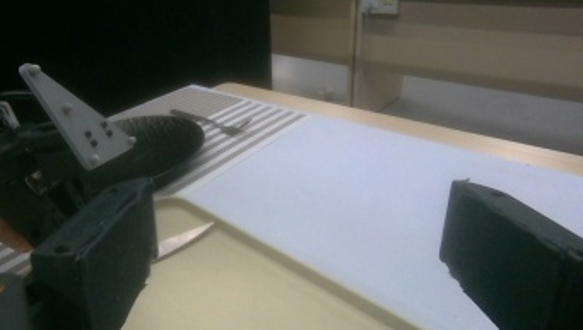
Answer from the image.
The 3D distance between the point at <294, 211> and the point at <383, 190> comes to 4.2 inches.
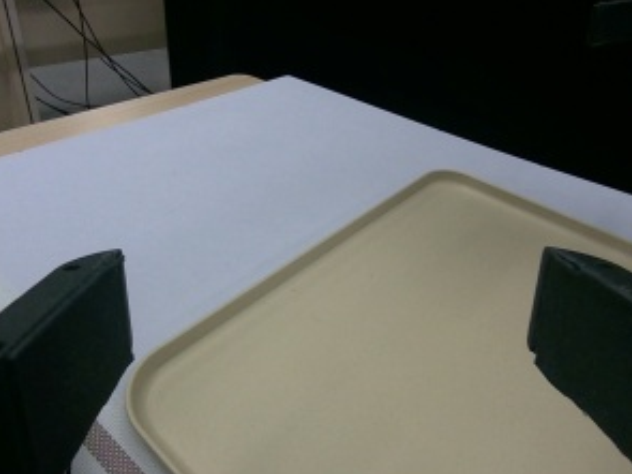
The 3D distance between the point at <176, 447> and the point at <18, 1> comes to 45.1 inches.
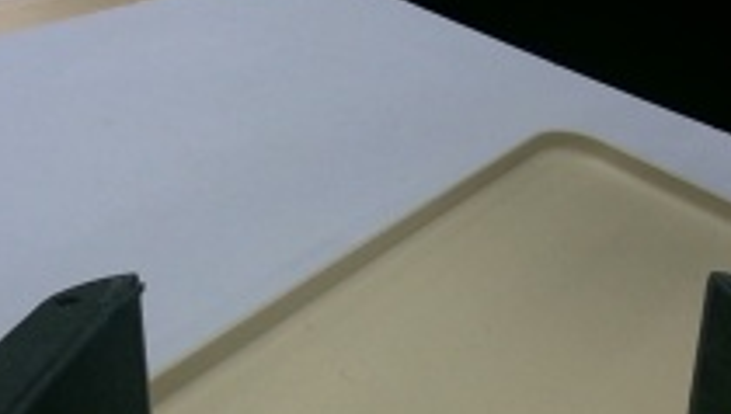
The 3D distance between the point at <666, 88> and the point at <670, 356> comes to 21.4 inches.
